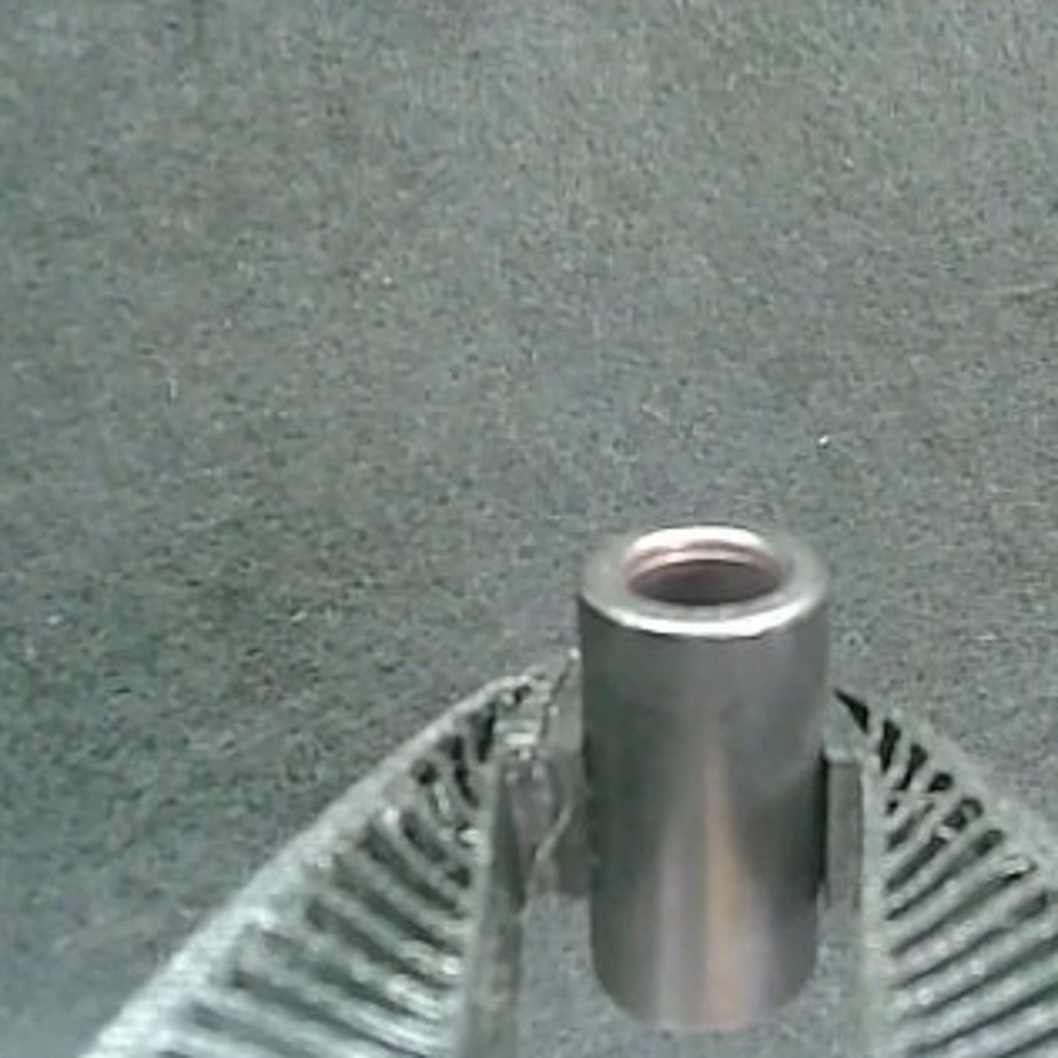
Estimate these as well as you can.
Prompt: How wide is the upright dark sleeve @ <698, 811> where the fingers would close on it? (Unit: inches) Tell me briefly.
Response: Maybe 0.8 inches.

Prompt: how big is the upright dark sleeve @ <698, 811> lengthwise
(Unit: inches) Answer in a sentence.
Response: My estimate is 1.6 inches.

